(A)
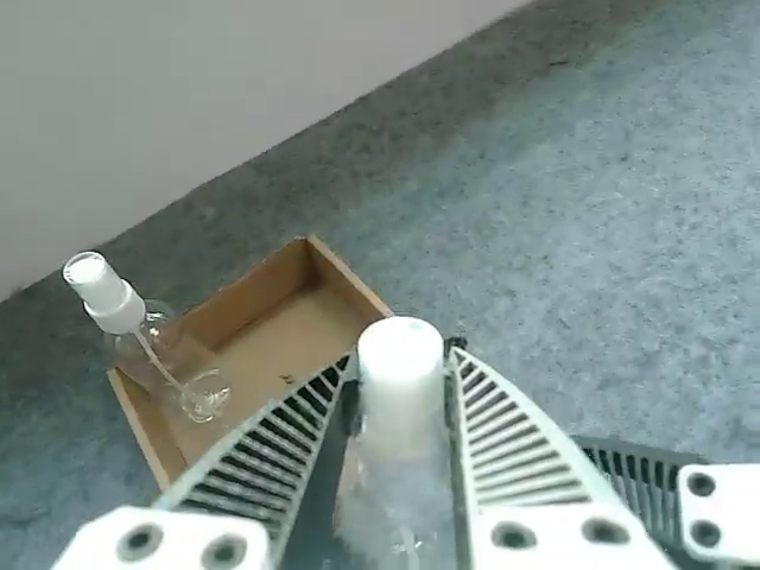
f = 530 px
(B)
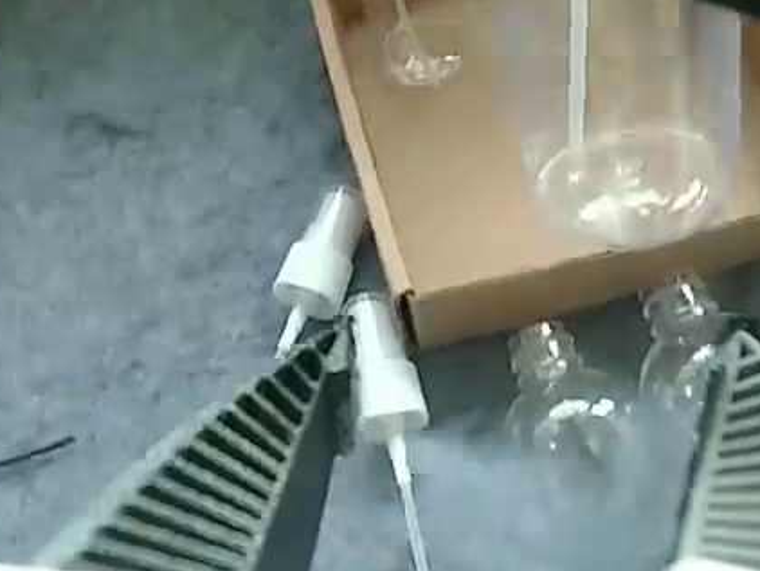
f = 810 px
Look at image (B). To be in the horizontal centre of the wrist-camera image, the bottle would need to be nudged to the left.
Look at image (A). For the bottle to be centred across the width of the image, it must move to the right.
